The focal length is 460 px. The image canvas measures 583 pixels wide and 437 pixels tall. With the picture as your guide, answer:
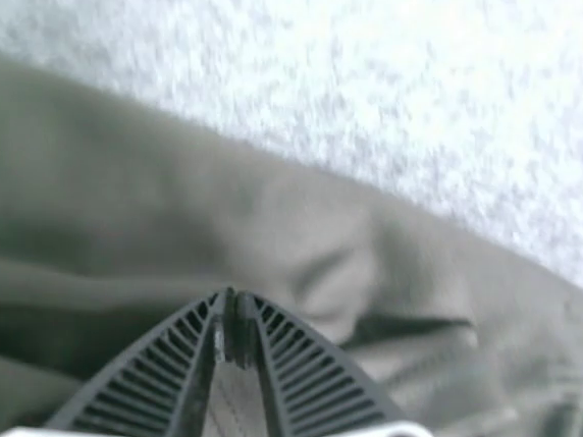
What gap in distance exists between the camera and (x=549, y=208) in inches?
6.52

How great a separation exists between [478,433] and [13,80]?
0.605 feet

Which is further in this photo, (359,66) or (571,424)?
(359,66)

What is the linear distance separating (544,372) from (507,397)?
1.4 centimetres

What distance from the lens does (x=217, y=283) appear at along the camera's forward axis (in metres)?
0.145

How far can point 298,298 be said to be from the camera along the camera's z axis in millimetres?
145

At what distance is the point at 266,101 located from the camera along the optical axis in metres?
0.170

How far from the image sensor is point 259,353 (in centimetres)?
11.2

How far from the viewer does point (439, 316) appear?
14.6 centimetres

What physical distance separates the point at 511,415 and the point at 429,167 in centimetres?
8.3

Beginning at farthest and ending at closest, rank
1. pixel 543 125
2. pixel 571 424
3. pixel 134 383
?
pixel 543 125, pixel 571 424, pixel 134 383

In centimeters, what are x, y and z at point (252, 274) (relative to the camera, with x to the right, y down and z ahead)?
(-1.2, 1.8, 14.6)

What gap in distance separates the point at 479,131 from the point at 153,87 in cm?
12.1

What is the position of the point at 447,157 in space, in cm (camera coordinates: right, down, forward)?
(5.6, -2.2, 16.8)

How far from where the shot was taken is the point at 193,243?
0.147m

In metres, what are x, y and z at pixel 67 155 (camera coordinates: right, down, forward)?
(-0.073, -0.021, 0.149)

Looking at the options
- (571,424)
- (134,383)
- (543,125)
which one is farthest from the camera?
(543,125)

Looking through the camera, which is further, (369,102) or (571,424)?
(369,102)

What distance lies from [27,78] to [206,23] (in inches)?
2.61

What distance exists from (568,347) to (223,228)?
11.3 centimetres

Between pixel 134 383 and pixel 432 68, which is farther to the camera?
pixel 432 68

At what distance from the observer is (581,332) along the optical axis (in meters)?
0.147

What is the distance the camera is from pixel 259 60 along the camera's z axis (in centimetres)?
17.3
